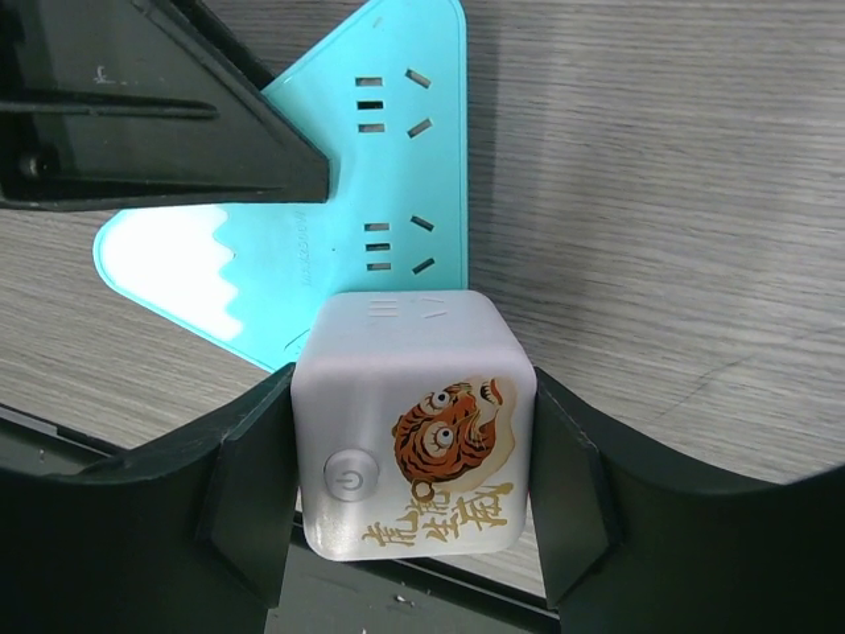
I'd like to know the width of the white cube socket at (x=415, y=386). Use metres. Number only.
0.053

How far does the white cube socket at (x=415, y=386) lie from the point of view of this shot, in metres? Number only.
0.113

